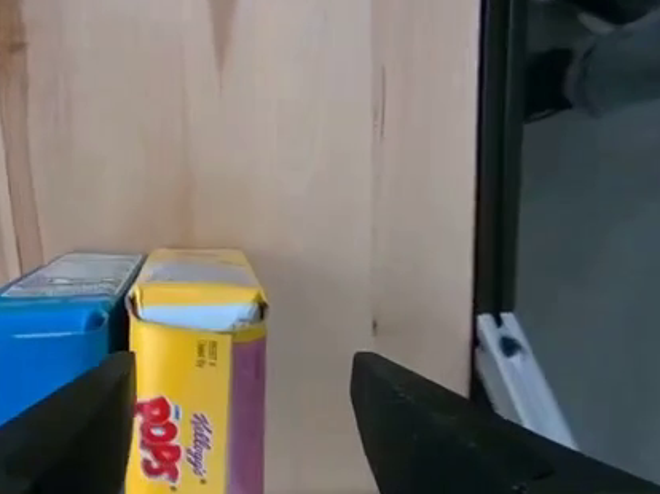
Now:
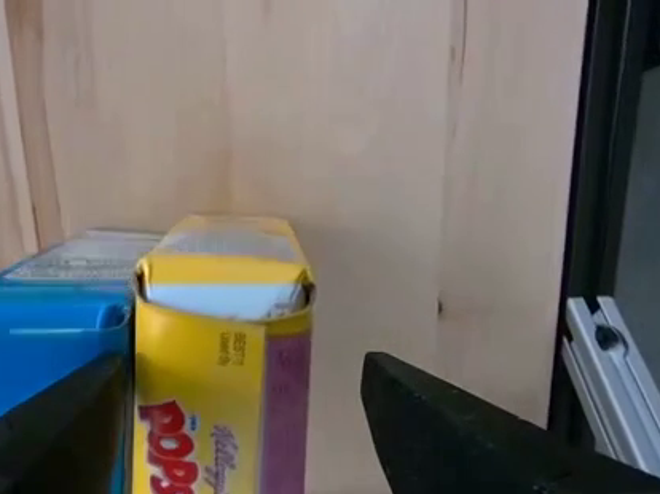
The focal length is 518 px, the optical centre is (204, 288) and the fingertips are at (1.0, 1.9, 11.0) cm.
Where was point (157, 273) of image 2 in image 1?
[146, 297]
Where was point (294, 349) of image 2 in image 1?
[254, 353]
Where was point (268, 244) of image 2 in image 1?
[230, 272]
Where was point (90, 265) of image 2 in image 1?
[71, 282]
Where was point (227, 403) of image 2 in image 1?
[203, 397]
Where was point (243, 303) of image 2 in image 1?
[213, 318]
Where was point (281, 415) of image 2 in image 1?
[245, 404]
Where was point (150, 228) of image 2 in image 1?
[121, 251]
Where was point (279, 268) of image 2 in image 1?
[240, 291]
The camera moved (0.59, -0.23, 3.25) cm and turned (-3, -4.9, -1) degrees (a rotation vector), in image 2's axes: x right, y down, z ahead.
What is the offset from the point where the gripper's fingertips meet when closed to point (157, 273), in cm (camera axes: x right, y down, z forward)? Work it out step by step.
Match in image 1: (146, 297)
Lens distortion: small
With the camera's turn undone = (146, 297) rotated by (3, 4.9, 1) degrees = (191, 269)
Disparity in x = 191 - 157 = 34 px
Pixels from centre = 191 - 204 = -13 px
Depth = (focal length × move right - pixels from centre × move ahead) / disparity = (518 × 0.59 - (-13) × 3.25) / 34 = (305.62 - (-42.25)) / 34 = 347.87 / 34 = 10.2 cm
Right of the camera = (x - centre x) × depth / focal length = (157 - 204) × 10.2 / 518 = -0.9 cm
Down from the camera = (y - centre y) × depth / focal length = (273 - 288) × 10.2 / 518 = -0.3 cm
Offset = (right, down, depth) - fingertips = (-0.9, -0.3, 10.2) - (1.0, 1.9, 11.0) = (-1.9, -2.2, -0.8) cm
Between the fingers? no
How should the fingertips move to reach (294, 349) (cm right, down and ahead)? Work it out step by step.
Match in image 1: (254, 353)
Lens distortion: small
With the camera's turn undone = (254, 353) rotated by (3, 4.9, 1) degrees = (298, 327)
Disparity in y = 327 - 349 = -22 px
Pixels from centre = 327 - 288 = 39 px
Depth = (focal length × move down - pixels from centre × move ahead) / disparity = (518 × (-0.23) - 39 × 3.25) / (-22) = (-119.14 - 126.75) / (-22) = -245.89 / (-22) = 11.2 cm
Right of the camera = (x - centre x) × depth / focal length = (294 - 204) × 11.2 / 518 = 1.9 cm
Down from the camera = (y - centre y) × depth / focal length = (349 - 288) × 11.2 / 518 = 1.3 cm
Offset = (right, down, depth) - fingertips = (1.9, 1.3, 11.2) - (1.0, 1.9, 11.0) = (0.9, -0.6, 0.2) cm
Between the fingers? yes
